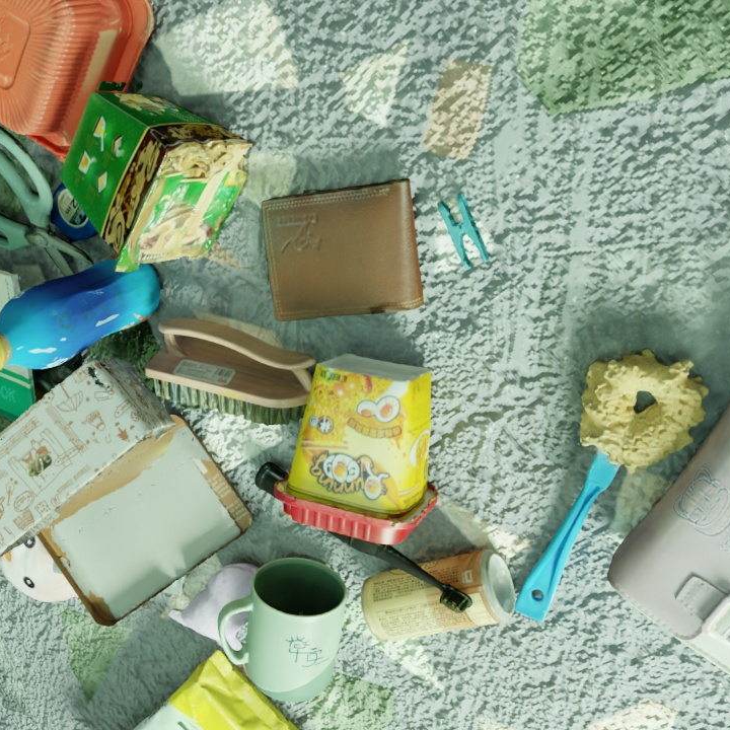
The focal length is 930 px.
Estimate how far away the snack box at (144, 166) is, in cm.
74.0
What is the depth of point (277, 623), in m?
0.79
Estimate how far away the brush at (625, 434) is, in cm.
70.2
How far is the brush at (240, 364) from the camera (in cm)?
78.5
